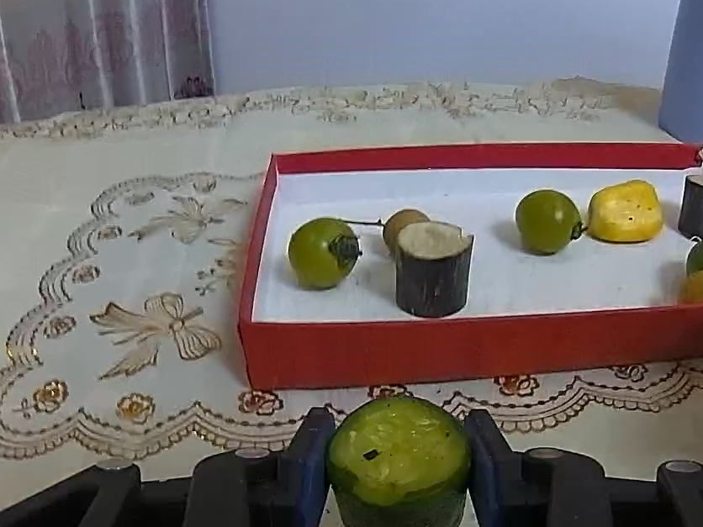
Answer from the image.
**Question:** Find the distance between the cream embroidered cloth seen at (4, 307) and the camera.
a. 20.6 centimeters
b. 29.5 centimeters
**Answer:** b

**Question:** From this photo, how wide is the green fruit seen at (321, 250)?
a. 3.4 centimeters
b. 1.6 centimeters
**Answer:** a

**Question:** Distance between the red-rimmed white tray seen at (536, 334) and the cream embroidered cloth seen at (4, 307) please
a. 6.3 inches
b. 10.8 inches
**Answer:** b

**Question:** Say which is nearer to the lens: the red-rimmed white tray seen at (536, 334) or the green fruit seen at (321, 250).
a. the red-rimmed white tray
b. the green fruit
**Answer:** a

